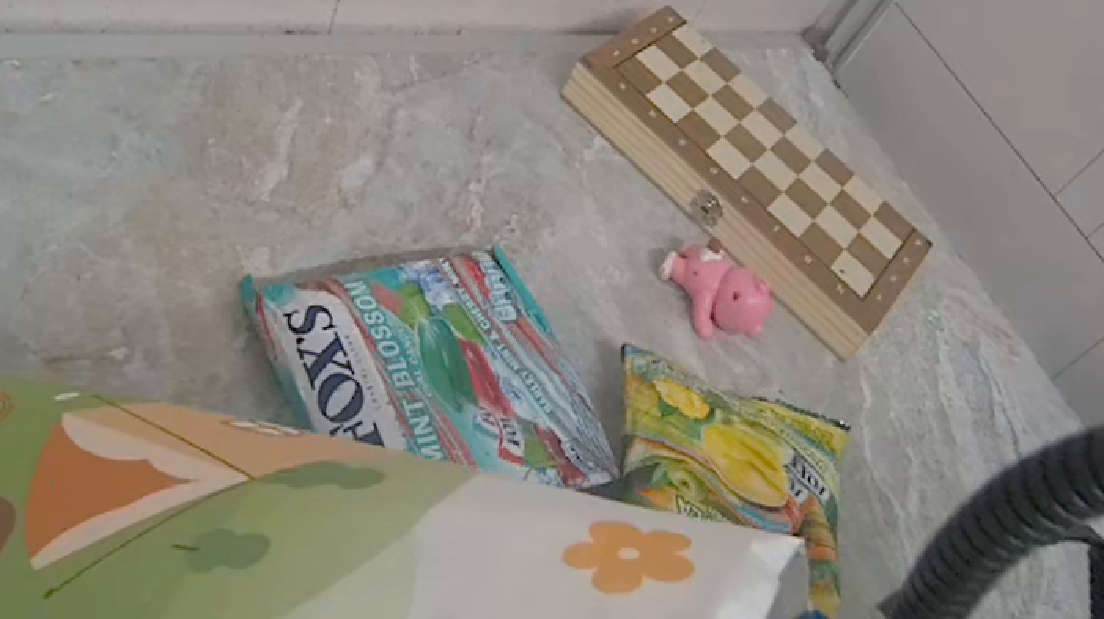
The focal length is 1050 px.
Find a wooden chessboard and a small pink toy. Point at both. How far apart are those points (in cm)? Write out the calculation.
Wooden chessboard: at (799, 216), depth ~ 67.2 cm
Small pink toy: at (725, 288), depth ~ 62.0 cm
Offset in the image plane ~ 7.2 cm
Depth offset = 67.2 - 62.0 = 5.2 cm
Straight-line distance = sqrt(offset in the image plane**2 + depth offset**2) = sqrt(7.2**2 + 5.2**2) = 8.9 cm
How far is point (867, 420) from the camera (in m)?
0.627
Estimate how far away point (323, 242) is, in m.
0.538
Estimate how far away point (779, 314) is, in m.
0.650
